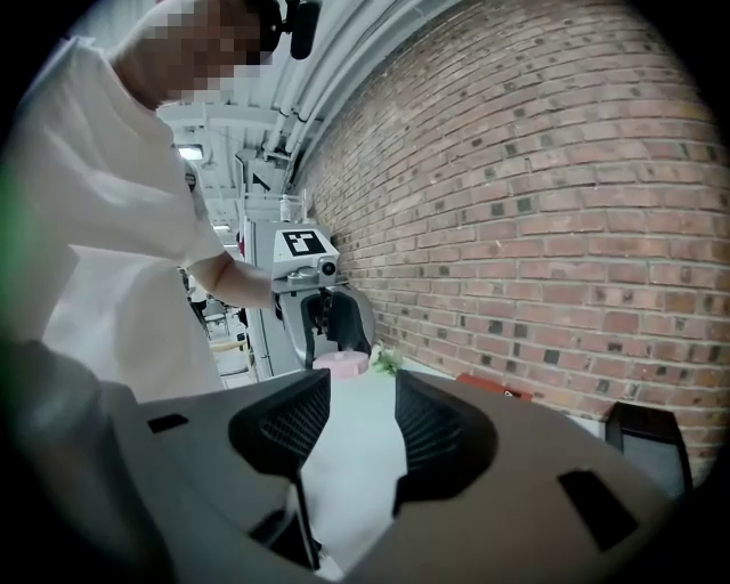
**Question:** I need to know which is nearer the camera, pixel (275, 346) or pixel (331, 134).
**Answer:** pixel (275, 346)

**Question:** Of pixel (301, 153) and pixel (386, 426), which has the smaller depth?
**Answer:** pixel (386, 426)

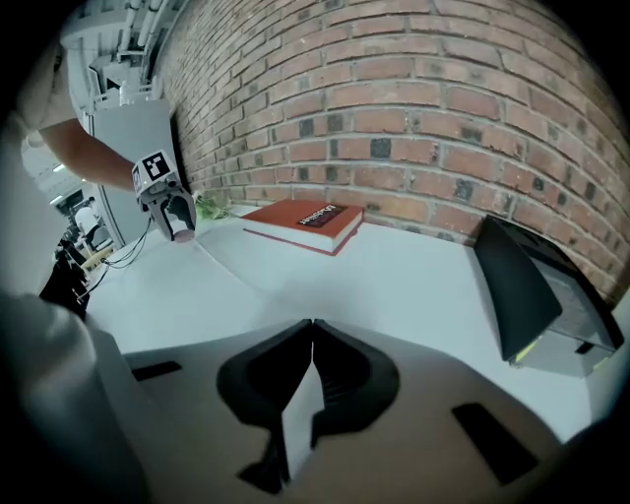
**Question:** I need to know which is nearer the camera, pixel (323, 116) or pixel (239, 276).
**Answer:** pixel (239, 276)

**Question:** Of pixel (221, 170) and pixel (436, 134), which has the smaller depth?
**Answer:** pixel (436, 134)

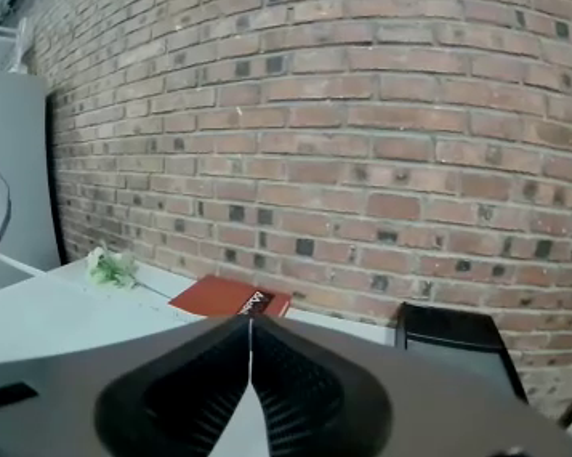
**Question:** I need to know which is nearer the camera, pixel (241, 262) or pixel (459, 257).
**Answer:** pixel (459, 257)

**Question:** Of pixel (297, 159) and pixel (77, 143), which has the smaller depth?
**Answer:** pixel (297, 159)

